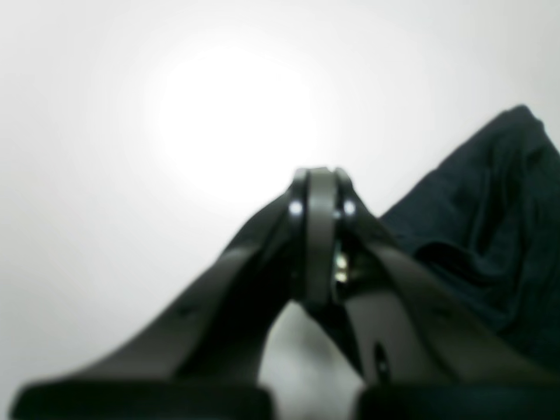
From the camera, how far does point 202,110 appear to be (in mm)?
200

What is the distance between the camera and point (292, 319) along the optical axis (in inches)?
7.54

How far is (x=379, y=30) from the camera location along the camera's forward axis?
208mm

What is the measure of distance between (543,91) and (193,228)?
25.9 centimetres

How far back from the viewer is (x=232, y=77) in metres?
0.202

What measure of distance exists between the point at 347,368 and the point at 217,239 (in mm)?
111

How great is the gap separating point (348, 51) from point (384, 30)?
0.031 meters

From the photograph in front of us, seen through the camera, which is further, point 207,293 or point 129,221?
point 129,221

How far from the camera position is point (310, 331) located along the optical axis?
0.191m

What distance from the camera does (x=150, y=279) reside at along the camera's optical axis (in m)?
0.191

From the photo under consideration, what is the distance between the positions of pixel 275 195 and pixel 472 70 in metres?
0.164

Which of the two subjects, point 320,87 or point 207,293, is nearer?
point 207,293

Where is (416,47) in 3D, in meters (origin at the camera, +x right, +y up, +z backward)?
(0.093, 0.111, -0.208)

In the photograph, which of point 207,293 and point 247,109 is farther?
point 247,109

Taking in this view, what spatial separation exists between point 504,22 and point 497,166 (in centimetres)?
11.3

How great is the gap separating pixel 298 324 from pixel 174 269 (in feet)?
0.262

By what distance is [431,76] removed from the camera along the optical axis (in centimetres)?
20.6

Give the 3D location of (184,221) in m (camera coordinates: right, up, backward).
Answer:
(-0.055, -0.007, -0.194)

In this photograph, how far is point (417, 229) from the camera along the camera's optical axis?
7.33 inches

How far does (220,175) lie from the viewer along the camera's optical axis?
19.6cm

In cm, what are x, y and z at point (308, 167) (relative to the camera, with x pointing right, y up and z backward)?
(1.8, 2.7, -19.7)
